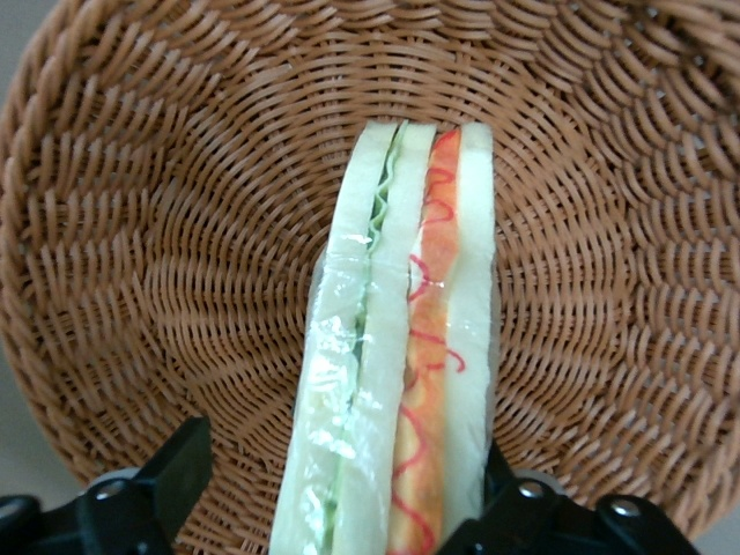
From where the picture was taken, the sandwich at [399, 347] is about 4.7 inches away.
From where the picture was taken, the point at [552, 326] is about 7.8 inches away.
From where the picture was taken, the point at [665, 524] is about 3.7 inches away.
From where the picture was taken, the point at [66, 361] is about 7.5 inches away.
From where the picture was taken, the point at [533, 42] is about 6.3 inches away.
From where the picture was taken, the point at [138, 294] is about 8.2 inches away.
